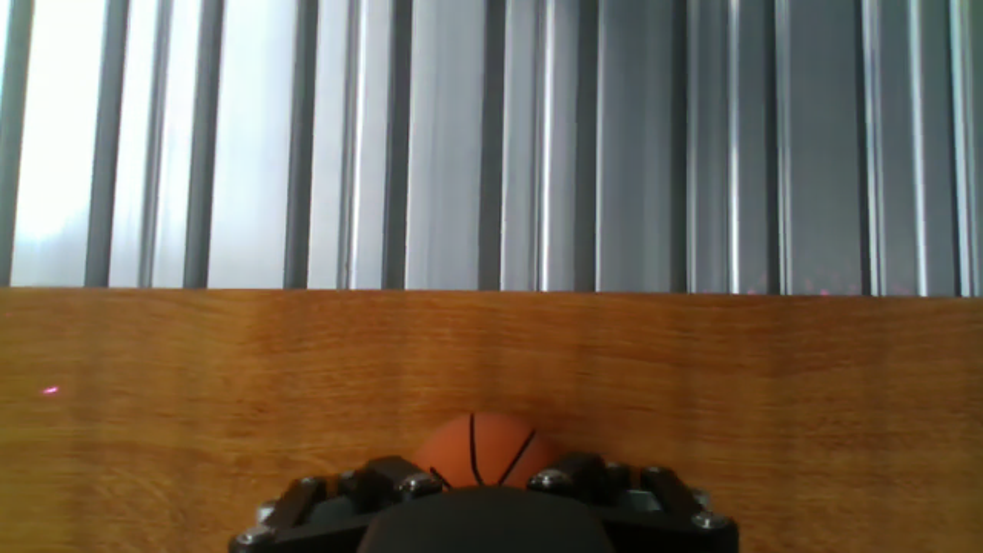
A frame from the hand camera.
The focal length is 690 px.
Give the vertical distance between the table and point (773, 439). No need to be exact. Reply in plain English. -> Measured up from the table, point (773, 439) is at 0.00 m.
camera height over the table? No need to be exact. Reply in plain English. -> The camera is 0.28 m above the table.
